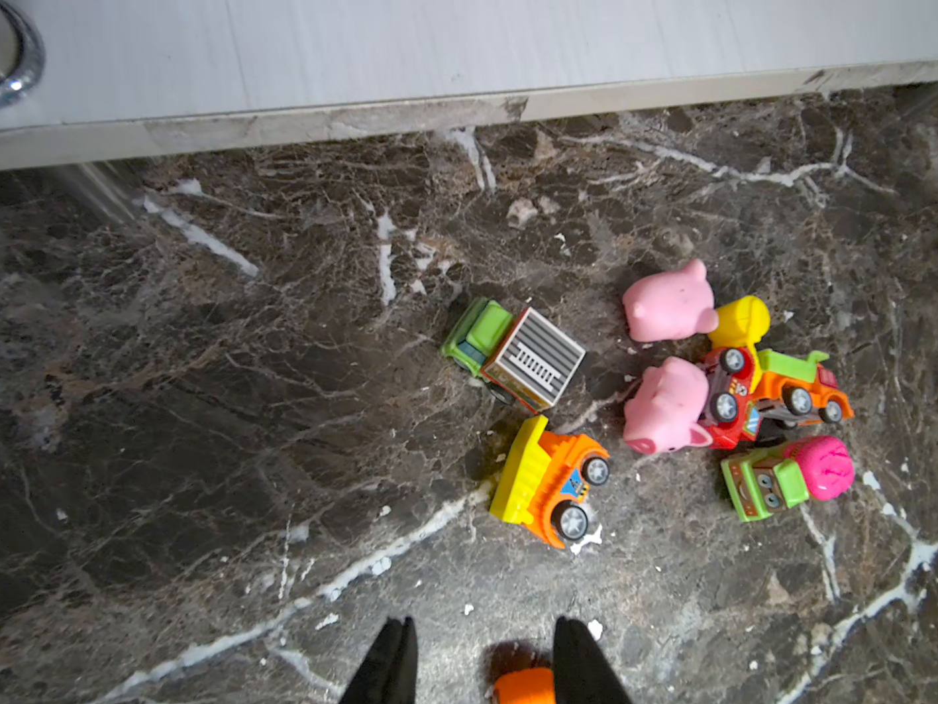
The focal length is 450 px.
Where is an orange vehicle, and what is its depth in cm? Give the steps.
Position in the image: (556, 465)
Edges: (530, 530), (574, 435)
Span in the image = sqrt((574 - 530)**2 + (530 - 435)**2) = 105 px
Physical span ~ 4.0 cm
Depth = focal length * physical span / span in the image = 450 * 4.0 / 105 = 17.1 cm
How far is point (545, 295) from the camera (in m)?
0.218
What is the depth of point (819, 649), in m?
0.234
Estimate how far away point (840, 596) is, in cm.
24.1
